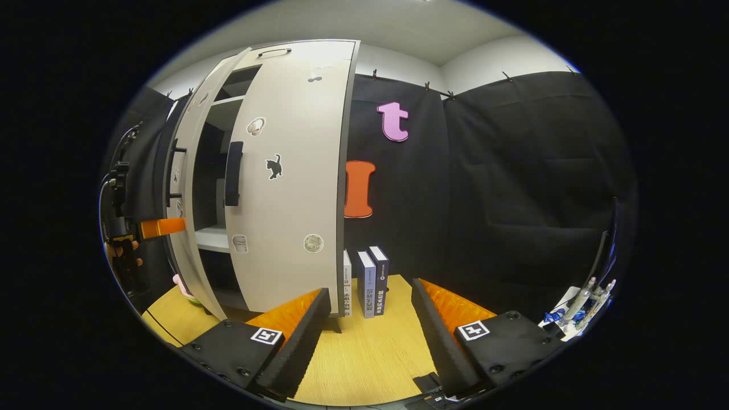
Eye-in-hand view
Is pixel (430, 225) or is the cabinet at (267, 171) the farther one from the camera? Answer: pixel (430, 225)
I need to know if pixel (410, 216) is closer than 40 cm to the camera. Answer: no
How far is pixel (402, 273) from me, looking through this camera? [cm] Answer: approx. 102.5 cm
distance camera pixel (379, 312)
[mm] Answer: approx. 584 mm
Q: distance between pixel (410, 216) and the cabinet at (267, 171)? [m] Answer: approx. 0.815 m
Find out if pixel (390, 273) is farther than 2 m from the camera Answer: no
